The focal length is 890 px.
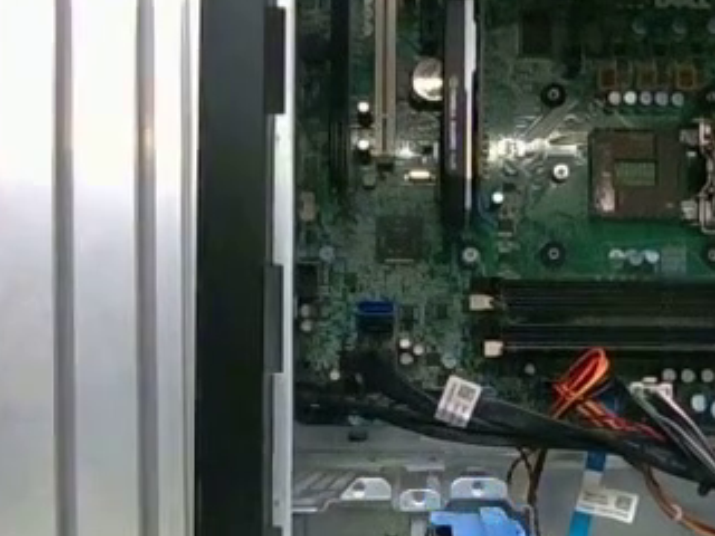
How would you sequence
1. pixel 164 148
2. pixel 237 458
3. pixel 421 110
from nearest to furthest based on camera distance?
1. pixel 237 458
2. pixel 421 110
3. pixel 164 148

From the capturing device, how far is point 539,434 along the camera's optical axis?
1.086ft

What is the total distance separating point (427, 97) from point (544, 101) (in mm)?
54

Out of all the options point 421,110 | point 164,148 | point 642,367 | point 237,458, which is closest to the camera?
point 237,458

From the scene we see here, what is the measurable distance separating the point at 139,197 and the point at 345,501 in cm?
23.1

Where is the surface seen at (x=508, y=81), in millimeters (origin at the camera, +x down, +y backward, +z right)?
(-86, -421, 71)

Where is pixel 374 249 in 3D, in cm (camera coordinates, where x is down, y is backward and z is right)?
(-0.8, -41.3, 0.8)

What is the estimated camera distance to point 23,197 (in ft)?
1.469

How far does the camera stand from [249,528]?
0.248 meters

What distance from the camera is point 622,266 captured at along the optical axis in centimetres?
40.4

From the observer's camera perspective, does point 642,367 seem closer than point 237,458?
No

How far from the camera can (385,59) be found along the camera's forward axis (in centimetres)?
41.2

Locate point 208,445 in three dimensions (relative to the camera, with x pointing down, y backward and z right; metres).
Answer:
(0.050, -0.251, -0.042)

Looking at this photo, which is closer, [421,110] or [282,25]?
[282,25]

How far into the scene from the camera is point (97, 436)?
0.430 meters

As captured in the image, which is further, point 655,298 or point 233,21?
point 655,298

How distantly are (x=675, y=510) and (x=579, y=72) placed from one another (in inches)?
8.16

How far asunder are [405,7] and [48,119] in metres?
0.180

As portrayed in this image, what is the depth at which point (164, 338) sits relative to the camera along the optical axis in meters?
0.433

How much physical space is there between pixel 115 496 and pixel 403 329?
0.160 metres

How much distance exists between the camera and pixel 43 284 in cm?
44.1

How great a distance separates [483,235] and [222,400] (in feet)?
0.633

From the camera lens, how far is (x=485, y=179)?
0.415 m
